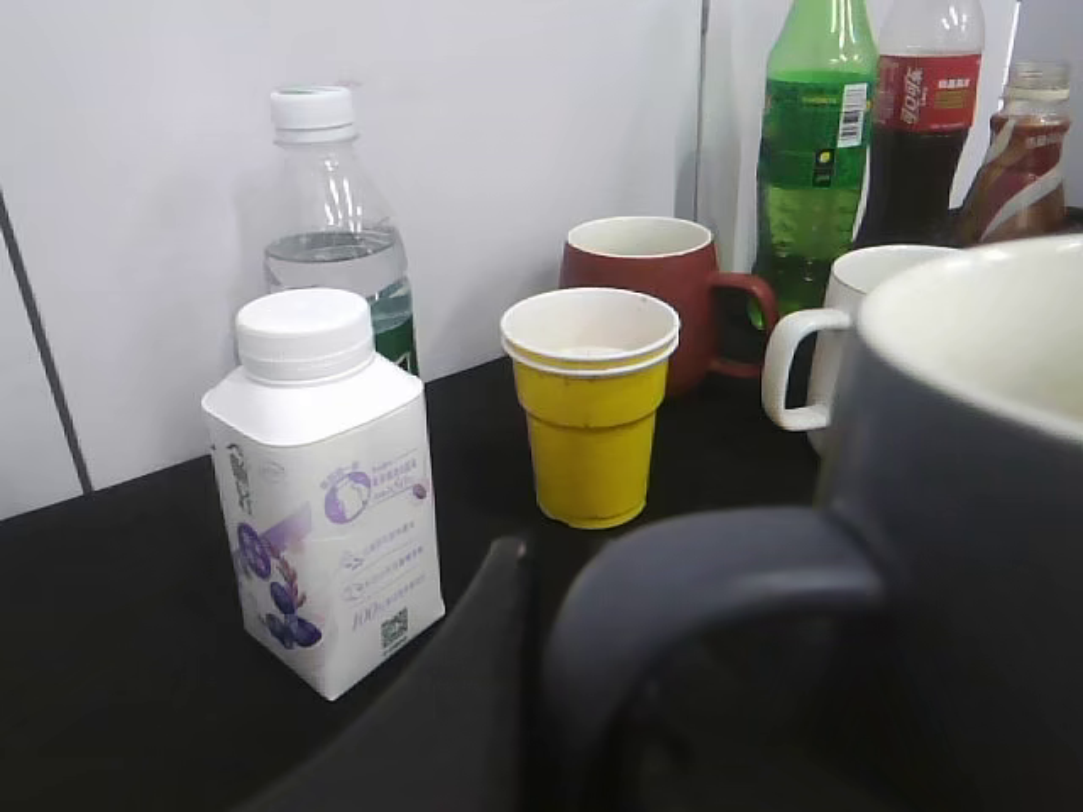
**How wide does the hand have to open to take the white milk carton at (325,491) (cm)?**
6.6cm

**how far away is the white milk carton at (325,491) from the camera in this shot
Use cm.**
24.1cm

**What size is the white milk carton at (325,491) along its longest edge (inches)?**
4.9in

